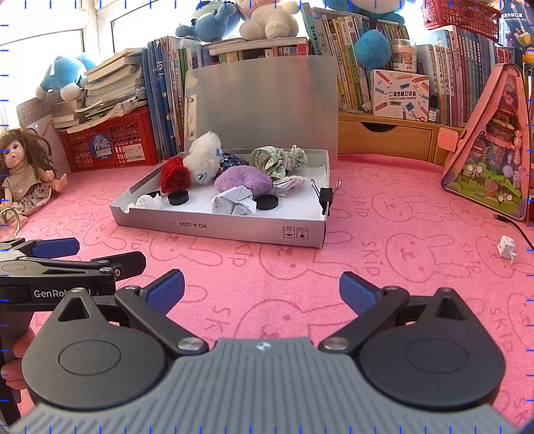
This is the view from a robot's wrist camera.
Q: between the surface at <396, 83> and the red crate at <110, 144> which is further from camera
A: the red crate at <110, 144>
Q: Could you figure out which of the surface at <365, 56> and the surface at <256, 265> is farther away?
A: the surface at <365, 56>
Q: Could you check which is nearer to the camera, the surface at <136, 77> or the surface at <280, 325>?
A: the surface at <280, 325>
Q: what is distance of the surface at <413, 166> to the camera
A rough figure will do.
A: 0.42 m
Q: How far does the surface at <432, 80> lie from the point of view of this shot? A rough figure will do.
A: 0.36 m
